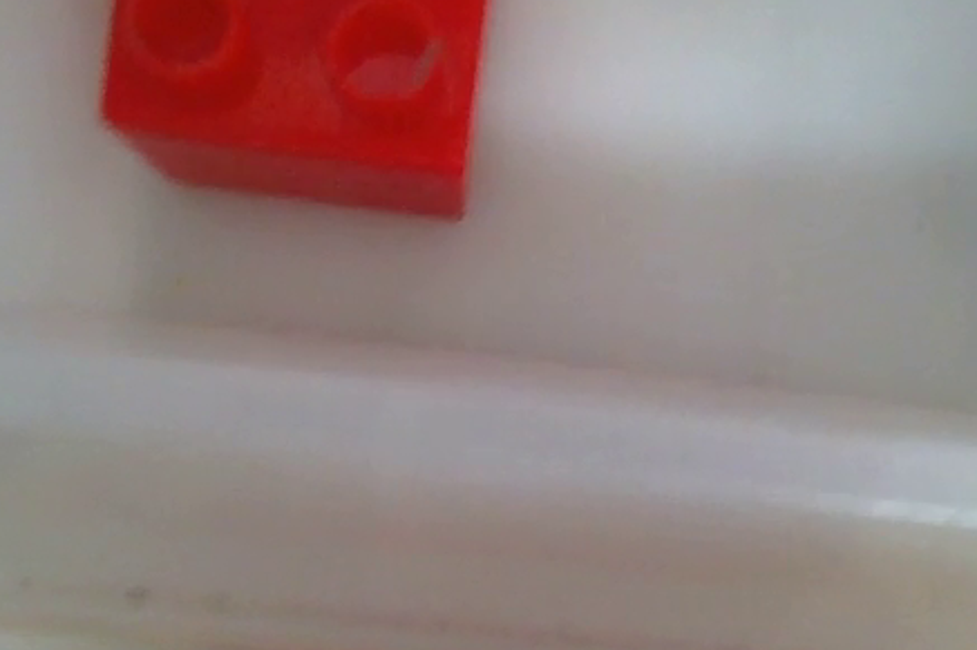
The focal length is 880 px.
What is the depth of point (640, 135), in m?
0.098
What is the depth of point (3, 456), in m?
0.092
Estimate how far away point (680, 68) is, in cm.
9.9
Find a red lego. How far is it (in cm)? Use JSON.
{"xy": [293, 50], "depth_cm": 7.6}
